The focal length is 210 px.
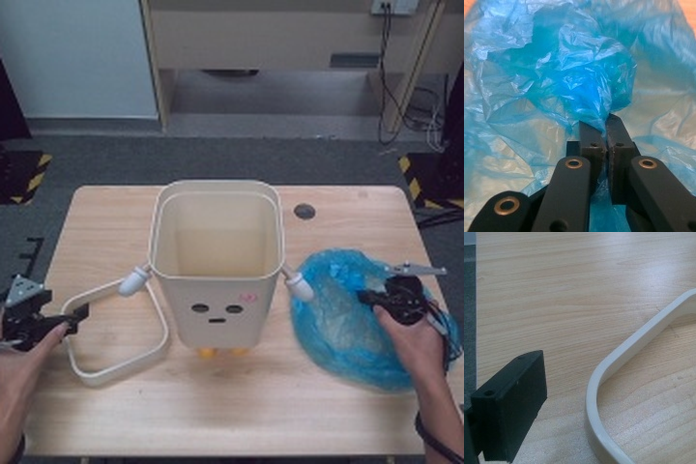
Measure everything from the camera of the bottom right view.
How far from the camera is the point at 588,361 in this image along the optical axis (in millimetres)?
174

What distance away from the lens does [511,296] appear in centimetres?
22.6

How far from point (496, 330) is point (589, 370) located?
9.3 cm

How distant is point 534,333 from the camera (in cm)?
19.4

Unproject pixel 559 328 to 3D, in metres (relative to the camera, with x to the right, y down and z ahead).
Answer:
(-0.018, -0.018, 0.197)

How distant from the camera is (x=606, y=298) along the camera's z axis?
0.22 m

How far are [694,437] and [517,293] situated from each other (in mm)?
207

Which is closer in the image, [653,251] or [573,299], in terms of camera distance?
[573,299]

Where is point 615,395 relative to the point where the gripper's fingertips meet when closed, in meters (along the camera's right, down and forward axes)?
(0.001, 0.028, 0.043)

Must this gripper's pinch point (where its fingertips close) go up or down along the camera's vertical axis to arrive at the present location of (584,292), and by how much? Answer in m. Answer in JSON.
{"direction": "up", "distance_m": 0.067}

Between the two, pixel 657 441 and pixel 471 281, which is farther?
pixel 471 281

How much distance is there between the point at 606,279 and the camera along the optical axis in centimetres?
24.1

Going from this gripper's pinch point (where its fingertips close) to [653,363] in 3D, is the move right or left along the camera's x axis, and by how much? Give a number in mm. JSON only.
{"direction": "right", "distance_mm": 36}

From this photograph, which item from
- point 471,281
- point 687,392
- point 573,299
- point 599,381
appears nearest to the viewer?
point 599,381

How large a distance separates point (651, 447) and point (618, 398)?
40 mm

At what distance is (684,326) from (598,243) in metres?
0.18

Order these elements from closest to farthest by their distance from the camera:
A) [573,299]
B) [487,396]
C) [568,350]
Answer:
[487,396] → [568,350] → [573,299]

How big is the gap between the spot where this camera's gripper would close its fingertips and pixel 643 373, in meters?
0.06

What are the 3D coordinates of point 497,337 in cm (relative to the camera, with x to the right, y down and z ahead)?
(-7.0, -0.9, 19.2)

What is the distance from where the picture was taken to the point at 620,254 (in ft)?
0.89

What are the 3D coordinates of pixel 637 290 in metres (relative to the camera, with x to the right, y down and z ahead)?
(0.064, -0.064, 0.227)

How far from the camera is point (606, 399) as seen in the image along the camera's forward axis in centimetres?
15.2

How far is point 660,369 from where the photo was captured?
16.5cm

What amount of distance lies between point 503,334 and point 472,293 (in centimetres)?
112.6

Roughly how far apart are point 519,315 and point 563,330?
0.05 m

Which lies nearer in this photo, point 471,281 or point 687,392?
point 687,392

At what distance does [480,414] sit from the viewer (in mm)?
67
